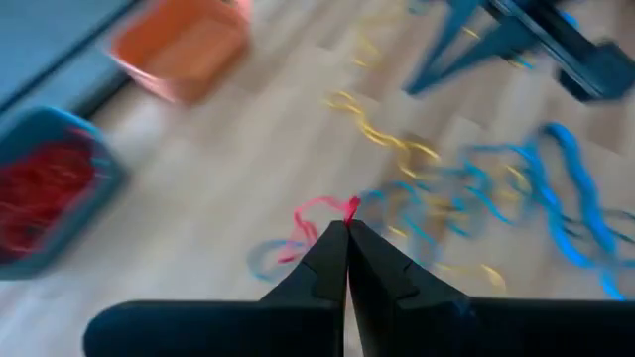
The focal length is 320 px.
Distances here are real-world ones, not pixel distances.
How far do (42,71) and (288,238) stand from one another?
73.64 inches

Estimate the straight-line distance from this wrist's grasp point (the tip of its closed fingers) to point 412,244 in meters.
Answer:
0.22

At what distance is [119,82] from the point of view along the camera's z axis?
38.4 cm

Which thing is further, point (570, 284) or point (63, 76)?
point (63, 76)

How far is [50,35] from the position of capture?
163.1 cm

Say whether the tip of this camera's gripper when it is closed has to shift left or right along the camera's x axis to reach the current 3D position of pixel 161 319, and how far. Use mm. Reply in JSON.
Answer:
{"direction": "left", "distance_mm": 27}

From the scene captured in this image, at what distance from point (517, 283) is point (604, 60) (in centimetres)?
20.0

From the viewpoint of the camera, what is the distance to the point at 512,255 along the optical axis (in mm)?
307

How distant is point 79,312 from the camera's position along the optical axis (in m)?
0.28

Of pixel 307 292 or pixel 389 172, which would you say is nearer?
pixel 307 292

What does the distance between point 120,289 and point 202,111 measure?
8.13 inches

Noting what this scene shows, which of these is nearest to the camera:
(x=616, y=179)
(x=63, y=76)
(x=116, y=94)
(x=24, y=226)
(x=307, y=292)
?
(x=307, y=292)

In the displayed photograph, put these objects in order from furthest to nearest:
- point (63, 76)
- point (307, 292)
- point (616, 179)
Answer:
point (63, 76), point (616, 179), point (307, 292)

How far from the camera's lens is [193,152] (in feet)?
1.17

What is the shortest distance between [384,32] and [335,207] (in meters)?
0.27

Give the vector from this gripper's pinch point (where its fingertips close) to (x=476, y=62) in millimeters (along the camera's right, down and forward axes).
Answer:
(94, -98, 102)

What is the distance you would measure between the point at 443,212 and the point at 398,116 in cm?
12.4

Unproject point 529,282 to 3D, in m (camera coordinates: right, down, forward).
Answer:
(0.195, 0.094, 0.296)

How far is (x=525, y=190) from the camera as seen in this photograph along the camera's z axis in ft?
1.09

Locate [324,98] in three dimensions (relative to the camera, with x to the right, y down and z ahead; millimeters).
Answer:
(6, -100, 389)

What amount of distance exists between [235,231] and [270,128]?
125mm

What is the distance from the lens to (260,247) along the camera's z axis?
31.0 centimetres

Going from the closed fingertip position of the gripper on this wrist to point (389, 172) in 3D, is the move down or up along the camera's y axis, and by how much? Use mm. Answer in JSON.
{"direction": "up", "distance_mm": 29}

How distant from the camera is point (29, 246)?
285mm

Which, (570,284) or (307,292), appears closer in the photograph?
(307,292)

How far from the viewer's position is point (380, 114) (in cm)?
37.8

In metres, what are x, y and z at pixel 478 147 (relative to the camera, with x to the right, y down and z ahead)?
(0.178, -0.038, 0.359)
